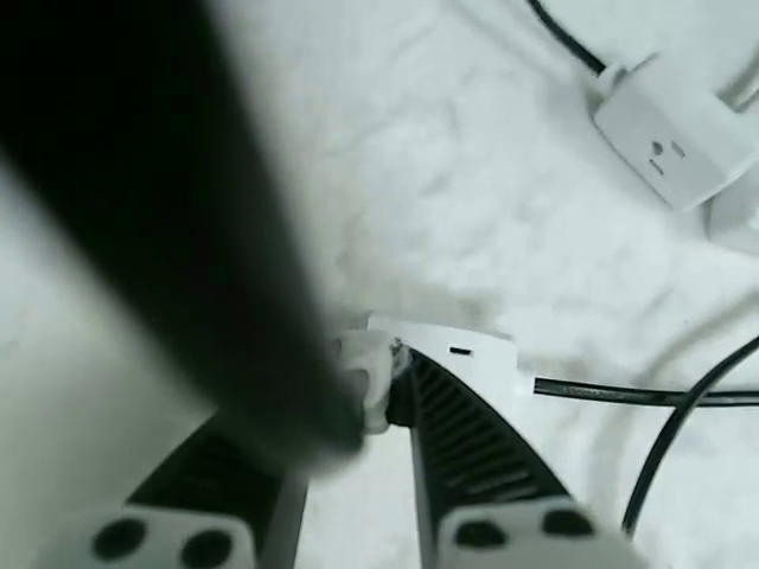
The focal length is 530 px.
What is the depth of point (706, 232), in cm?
19.6
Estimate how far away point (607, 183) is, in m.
0.198
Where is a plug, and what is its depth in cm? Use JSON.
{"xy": [670, 127], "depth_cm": 18.2}
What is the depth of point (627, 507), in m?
0.175
